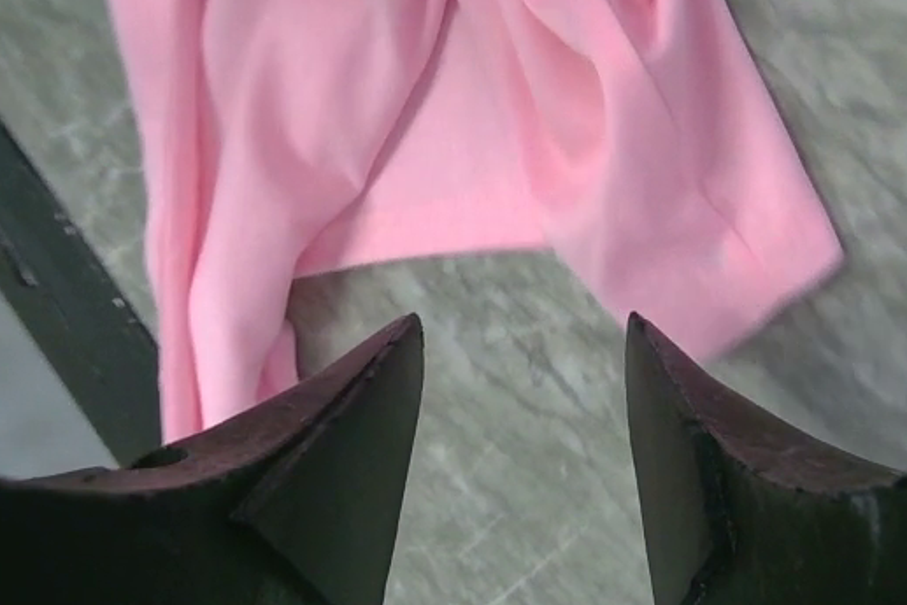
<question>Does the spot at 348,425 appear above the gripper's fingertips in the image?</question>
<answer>No.</answer>
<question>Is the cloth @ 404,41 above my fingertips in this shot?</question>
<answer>Yes.</answer>
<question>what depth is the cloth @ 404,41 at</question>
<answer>20.0cm.</answer>
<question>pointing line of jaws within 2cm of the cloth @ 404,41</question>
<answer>No.</answer>
